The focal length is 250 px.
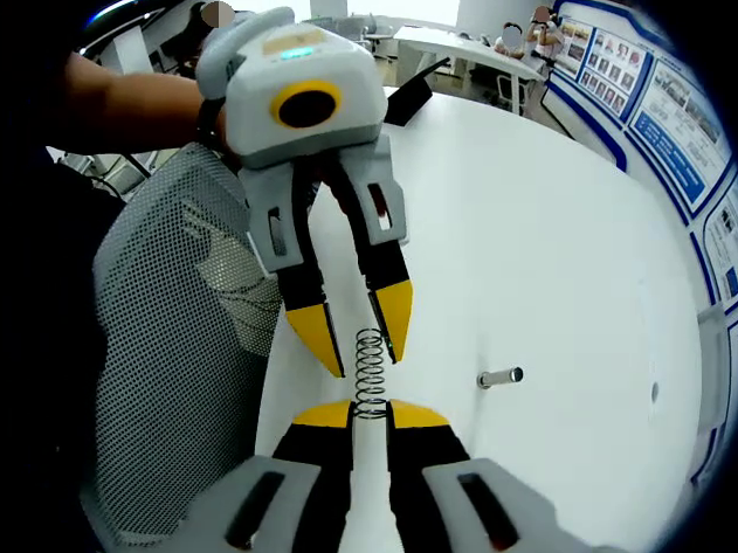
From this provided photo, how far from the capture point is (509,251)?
0.263 meters

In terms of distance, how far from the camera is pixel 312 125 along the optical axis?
91 millimetres

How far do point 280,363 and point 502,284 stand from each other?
0.794ft

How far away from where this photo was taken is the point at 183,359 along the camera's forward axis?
155mm

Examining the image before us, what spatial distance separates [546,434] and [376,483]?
180 millimetres

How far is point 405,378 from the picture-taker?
0.662 feet

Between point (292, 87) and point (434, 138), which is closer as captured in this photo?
point (292, 87)

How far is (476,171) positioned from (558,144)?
1.238 feet

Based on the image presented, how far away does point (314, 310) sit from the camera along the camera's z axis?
0.408ft

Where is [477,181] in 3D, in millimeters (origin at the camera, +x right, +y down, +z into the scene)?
(159, -140, 318)

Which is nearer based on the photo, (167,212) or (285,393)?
(167,212)

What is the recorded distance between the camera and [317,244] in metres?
0.265

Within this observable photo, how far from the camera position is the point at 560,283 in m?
0.244

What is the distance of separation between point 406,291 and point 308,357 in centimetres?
12.9

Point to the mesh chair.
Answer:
(180, 347)

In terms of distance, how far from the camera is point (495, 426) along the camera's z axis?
17.7 centimetres

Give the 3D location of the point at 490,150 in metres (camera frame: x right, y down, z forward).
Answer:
(0.217, -0.230, 0.363)

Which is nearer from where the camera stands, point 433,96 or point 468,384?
point 468,384
